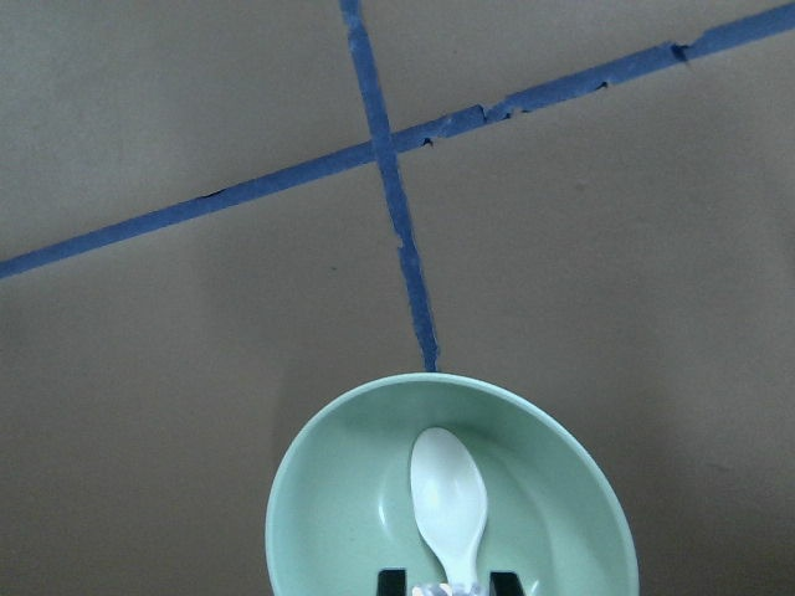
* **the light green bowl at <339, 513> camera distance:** 25 cm
